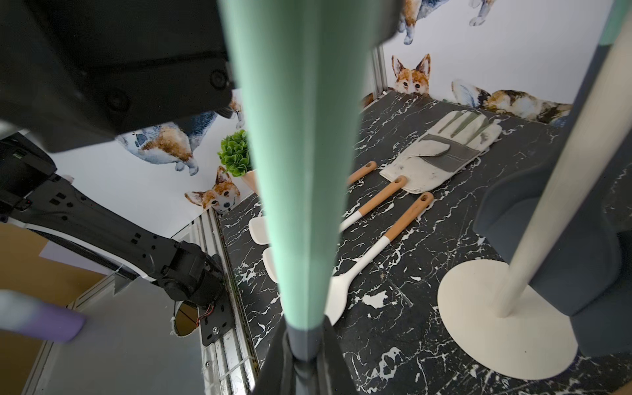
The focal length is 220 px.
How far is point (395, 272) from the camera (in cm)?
38.3
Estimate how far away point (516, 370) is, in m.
0.255
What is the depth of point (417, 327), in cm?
32.4
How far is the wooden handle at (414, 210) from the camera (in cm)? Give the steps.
True span: about 12.3 cm
Edges: (388, 238), (431, 193)
Apparent span = sqrt((431 - 388)^2 + (238 - 193)^2) = 62 px
Depth = focal length * true span / apparent span = 220 * 12.3 / 62 = 43.6 cm
